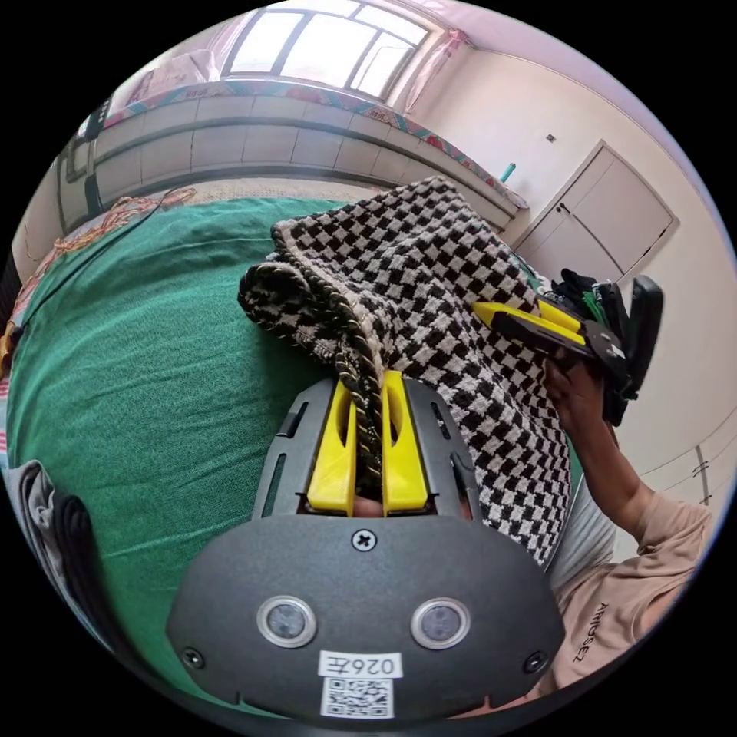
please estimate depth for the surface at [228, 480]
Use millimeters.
142 mm
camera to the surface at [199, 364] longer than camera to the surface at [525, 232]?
no
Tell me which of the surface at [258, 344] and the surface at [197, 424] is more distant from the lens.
the surface at [258, 344]
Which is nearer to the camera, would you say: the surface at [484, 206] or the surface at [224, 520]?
the surface at [224, 520]
